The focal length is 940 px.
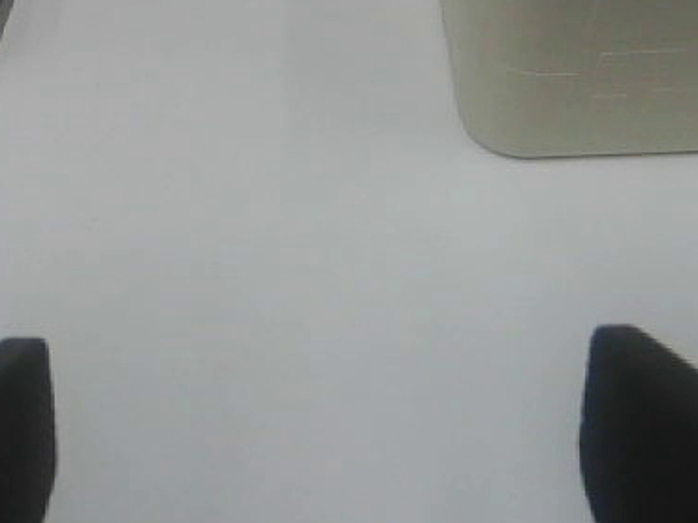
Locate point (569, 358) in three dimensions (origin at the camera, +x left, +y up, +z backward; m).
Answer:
(-0.088, -0.038, -0.389)

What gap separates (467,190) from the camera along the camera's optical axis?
0.436 metres

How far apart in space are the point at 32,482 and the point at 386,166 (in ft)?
1.125

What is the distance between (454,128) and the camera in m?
0.457

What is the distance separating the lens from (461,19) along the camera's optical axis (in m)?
0.397

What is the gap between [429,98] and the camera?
18.42 inches

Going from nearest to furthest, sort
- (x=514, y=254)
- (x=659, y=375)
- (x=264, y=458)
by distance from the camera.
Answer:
(x=659, y=375), (x=264, y=458), (x=514, y=254)

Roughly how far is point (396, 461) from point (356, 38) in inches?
9.13

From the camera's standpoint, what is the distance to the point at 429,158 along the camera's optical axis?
44.7cm

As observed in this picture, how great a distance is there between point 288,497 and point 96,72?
247 mm

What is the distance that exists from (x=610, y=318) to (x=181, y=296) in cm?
17.9

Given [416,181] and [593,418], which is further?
[416,181]

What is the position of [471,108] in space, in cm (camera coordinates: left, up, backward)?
(-5.6, 7.0, -42.9)

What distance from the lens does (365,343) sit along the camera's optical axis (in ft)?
1.288

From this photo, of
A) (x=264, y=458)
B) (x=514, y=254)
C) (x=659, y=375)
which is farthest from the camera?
(x=514, y=254)

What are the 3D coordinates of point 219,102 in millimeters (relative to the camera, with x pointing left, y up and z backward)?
(66, 80, -468)

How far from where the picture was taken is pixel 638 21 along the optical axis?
0.357 metres

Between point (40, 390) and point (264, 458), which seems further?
point (264, 458)

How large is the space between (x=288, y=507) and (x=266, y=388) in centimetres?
4.8

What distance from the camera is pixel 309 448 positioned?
1.208 ft

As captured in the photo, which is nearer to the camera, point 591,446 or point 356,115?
point 591,446

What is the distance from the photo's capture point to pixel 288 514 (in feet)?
1.165

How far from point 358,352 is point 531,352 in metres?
0.070
